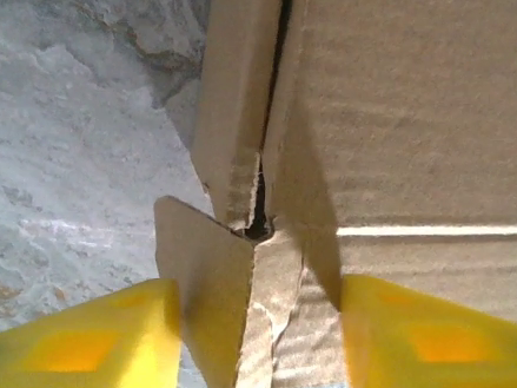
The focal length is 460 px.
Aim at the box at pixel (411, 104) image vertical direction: up
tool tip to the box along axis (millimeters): 6
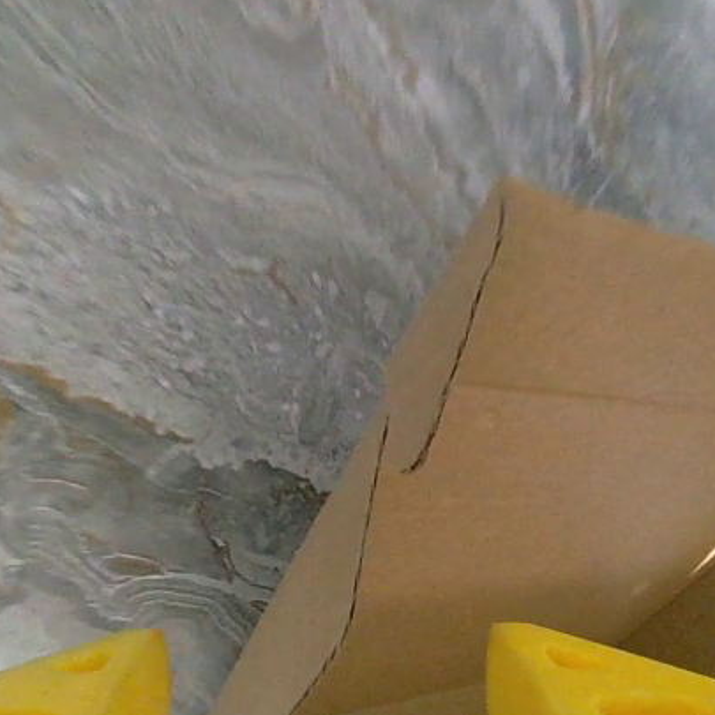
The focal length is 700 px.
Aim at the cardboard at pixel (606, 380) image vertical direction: up
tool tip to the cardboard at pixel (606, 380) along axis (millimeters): 65
